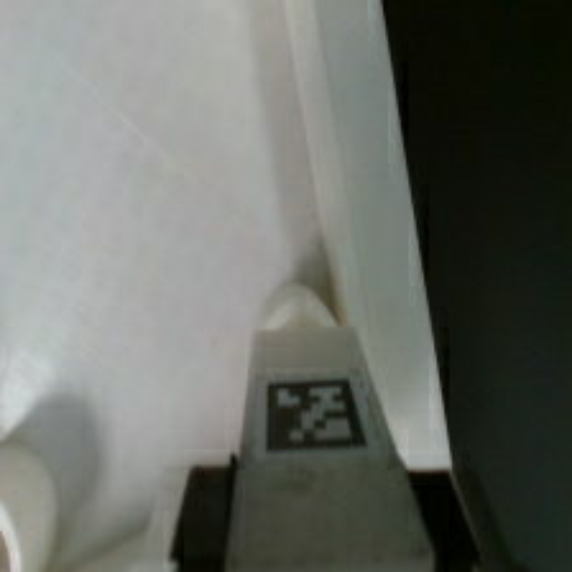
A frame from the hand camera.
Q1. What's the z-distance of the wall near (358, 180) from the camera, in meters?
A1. Roughly 0.134 m.

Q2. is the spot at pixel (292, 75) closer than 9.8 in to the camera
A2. yes

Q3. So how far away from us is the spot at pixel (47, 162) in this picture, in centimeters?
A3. About 15.0 cm.

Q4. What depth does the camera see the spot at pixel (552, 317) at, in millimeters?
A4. Its depth is about 170 mm.

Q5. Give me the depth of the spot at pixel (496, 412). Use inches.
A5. Approximately 6.7 in.

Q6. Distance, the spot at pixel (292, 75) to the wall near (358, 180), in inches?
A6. Just about 1.5 in.

